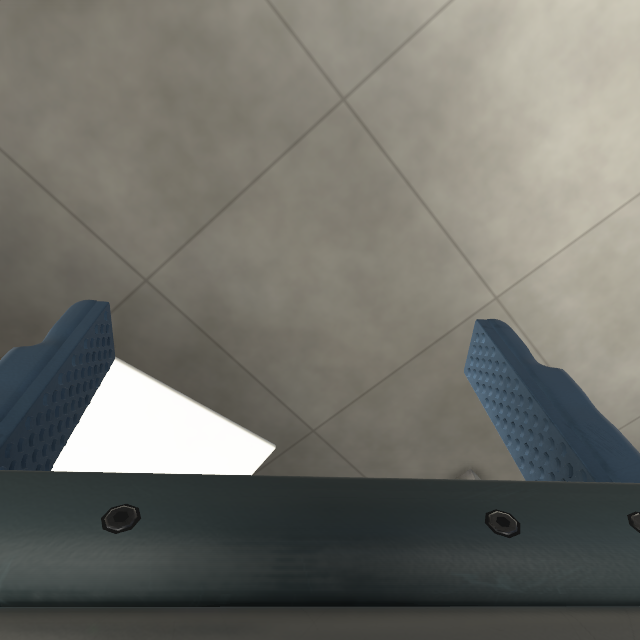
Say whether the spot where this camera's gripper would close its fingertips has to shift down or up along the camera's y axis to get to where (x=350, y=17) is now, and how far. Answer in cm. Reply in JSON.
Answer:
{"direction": "up", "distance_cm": 59.0}

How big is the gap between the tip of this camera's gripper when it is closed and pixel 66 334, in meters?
0.065

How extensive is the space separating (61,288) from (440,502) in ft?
4.284

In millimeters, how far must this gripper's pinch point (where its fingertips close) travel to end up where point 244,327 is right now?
1142

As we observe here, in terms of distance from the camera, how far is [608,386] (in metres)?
1.436

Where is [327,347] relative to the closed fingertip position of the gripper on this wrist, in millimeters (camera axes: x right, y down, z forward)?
(27, 64, 1166)

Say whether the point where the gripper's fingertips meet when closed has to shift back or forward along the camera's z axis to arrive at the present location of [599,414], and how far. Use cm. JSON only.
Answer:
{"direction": "back", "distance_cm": 4.4}

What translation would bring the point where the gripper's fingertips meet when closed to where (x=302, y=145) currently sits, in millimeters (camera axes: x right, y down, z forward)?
(-30, -376, 946)

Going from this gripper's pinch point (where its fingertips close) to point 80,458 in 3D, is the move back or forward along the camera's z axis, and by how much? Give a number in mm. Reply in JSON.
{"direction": "forward", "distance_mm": 322}

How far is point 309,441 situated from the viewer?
1.460 m

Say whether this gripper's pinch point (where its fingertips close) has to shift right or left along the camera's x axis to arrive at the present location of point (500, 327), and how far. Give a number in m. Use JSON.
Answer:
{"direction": "right", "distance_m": 0.062}

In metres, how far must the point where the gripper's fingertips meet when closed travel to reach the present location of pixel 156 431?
0.357

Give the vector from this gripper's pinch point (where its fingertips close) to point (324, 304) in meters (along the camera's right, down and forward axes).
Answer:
(0.018, -0.044, 1.113)

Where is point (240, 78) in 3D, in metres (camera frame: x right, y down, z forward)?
(-0.159, -0.483, 1.046)

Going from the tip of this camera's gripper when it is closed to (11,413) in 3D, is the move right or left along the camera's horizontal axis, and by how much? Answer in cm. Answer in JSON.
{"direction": "left", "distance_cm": 5.4}

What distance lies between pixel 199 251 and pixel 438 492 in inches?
46.27

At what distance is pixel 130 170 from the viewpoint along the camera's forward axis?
3.646ft

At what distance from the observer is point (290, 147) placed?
1.110m

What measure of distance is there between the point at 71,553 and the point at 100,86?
1165 mm

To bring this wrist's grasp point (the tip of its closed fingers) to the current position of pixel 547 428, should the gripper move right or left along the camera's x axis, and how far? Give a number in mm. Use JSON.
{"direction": "right", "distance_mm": 59}
